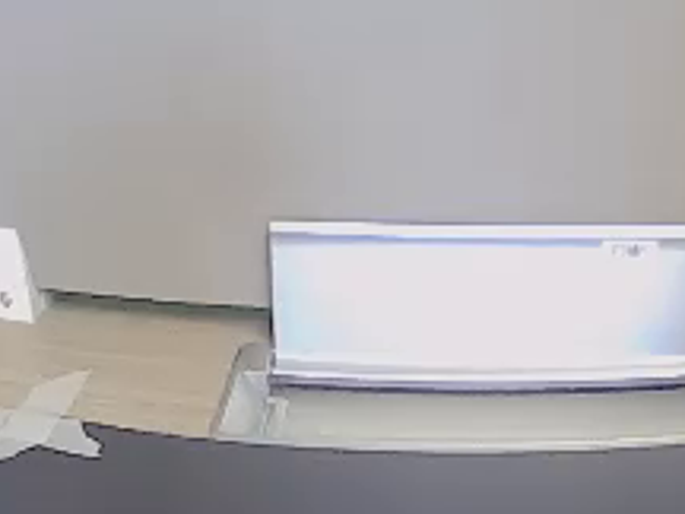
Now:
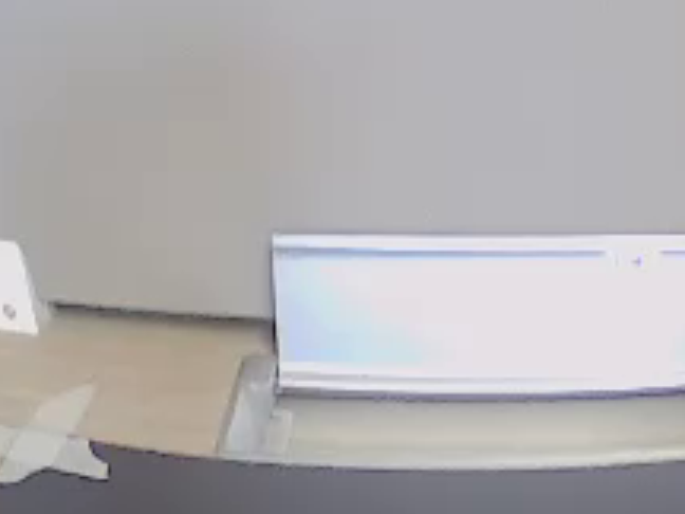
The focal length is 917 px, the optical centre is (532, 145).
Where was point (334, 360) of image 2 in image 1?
[330, 348]
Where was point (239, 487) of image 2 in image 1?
[233, 467]
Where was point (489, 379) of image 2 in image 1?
[487, 368]
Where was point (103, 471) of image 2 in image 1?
[95, 449]
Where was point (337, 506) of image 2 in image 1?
[333, 485]
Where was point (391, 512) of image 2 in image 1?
[388, 492]
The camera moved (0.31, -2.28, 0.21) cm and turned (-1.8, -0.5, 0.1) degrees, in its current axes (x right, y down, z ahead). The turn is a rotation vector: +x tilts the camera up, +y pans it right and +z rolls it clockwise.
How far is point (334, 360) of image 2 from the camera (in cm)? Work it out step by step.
In image 1: (330, 348)
Lens distortion: too large to triangulate
Depth by eye ≈ 48.4 cm
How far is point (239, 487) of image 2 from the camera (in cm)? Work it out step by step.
In image 1: (233, 467)
Lens distortion: too large to triangulate
Depth by eye ≈ 35.9 cm
